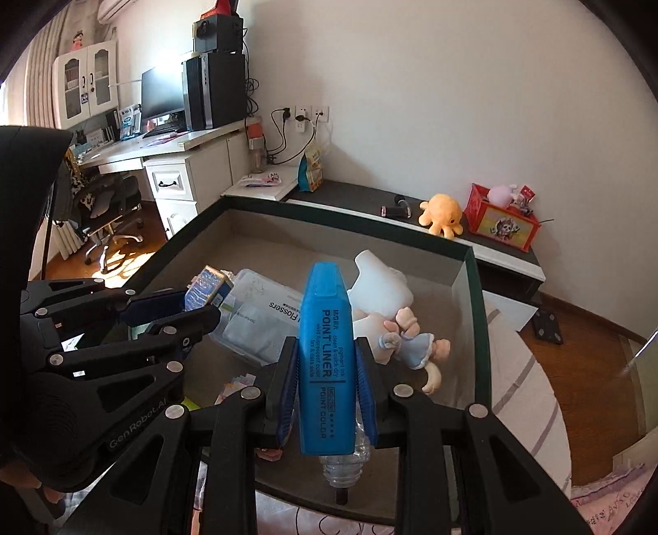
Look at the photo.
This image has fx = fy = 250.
What's the distance to the spot at pixel x=166, y=185 from the camera position? (Unit: inches) Answer in JSON.
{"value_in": 34.8}
What's the distance to the spot at pixel x=127, y=146 from the camera position? (Unit: inches) Answer in JSON.
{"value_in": 38.5}
What's the distance to the spot at pixel x=361, y=168 from the camera position? (Unit: inches) Answer in JSON.
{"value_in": 45.6}
What's the distance to the spot at pixel x=353, y=184 from the camera position? (Unit: inches) Answer in JSON.
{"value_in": 47.9}
What's the distance to the spot at pixel x=290, y=114 from the camera position? (Unit: inches) Answer in JSON.
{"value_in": 41.7}
